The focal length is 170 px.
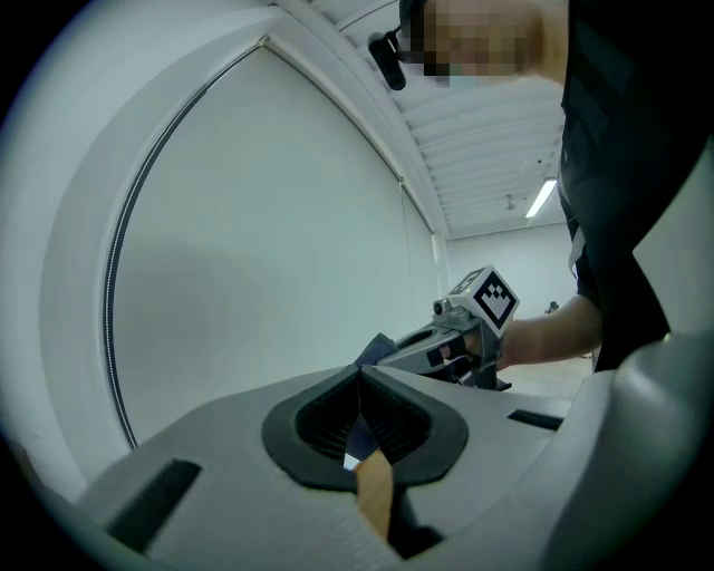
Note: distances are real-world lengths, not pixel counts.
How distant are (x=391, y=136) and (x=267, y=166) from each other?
65.78 inches

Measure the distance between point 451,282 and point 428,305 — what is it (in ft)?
5.647

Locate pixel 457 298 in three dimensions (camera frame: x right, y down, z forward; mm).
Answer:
(127, 18, 192)

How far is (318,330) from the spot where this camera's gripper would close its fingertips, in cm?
54.6

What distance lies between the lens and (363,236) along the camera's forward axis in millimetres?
997

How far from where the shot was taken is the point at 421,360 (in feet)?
0.567

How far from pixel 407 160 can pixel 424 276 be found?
5.141 ft

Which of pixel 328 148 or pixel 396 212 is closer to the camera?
pixel 328 148

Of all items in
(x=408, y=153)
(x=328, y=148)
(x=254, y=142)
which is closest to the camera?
(x=254, y=142)

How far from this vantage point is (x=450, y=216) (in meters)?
3.556

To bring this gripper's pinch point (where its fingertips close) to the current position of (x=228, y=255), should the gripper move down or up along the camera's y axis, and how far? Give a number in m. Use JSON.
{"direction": "up", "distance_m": 0.131}

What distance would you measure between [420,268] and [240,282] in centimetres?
199.7

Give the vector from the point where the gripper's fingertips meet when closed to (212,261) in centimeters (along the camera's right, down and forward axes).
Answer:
(-38.1, -11.2, 24.6)

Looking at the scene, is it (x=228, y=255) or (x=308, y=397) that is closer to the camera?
(x=308, y=397)

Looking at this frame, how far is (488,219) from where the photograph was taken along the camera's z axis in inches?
130.92

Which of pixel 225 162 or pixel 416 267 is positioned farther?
pixel 416 267

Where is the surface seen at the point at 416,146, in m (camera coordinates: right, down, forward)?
(0.796, -1.823, 1.782)

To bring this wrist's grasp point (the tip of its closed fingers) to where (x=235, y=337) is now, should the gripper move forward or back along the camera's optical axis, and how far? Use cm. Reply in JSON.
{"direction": "forward", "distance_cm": 27.2}

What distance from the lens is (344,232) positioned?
0.845 metres

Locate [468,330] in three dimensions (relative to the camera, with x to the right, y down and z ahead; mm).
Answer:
(126, 53, 166)

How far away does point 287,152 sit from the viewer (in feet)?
1.912

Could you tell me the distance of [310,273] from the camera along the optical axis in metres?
0.628

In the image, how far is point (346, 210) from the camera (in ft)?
2.930

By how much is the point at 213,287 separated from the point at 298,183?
20.65 inches

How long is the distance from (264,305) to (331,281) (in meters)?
0.314

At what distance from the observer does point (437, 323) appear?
8.96 inches

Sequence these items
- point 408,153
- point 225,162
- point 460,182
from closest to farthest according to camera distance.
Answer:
point 225,162 < point 408,153 < point 460,182
